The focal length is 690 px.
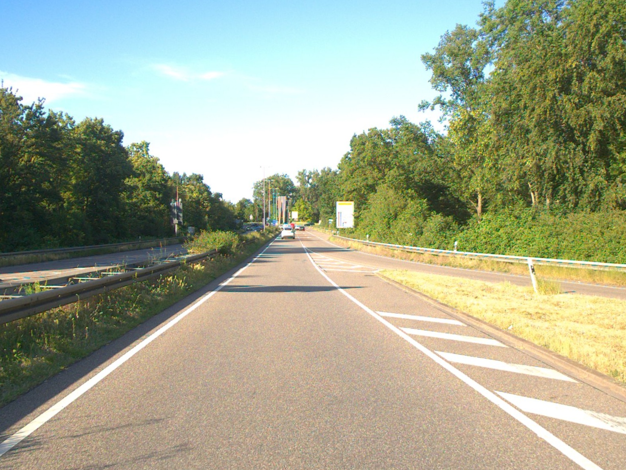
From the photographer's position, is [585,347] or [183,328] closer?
[585,347]

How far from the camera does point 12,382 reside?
710 cm

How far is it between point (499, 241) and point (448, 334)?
27859 millimetres

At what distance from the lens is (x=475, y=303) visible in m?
14.8

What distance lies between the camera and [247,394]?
22.2 ft

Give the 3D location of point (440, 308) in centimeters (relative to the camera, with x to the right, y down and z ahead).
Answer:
(279, 153, 1510)

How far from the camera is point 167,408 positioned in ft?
20.5

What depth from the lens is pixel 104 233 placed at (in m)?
69.9

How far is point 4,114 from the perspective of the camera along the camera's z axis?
198 feet

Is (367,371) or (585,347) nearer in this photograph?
(367,371)

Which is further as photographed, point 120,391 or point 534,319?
point 534,319

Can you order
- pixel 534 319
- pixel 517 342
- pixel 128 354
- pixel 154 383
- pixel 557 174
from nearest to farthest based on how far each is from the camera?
pixel 154 383, pixel 128 354, pixel 517 342, pixel 534 319, pixel 557 174

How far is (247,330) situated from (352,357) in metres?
2.83

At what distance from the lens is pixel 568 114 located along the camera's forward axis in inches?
1436

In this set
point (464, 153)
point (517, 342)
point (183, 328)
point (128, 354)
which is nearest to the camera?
point (128, 354)

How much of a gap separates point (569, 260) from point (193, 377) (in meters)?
24.9

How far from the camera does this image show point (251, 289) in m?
19.7

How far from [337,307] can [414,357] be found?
6191mm

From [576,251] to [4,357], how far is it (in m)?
28.3

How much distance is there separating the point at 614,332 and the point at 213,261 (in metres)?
19.7

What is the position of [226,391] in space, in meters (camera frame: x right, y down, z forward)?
(-0.87, 1.49, 6.88)

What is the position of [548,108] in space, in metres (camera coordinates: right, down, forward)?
(12.56, -6.41, 36.73)

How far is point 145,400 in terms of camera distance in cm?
642
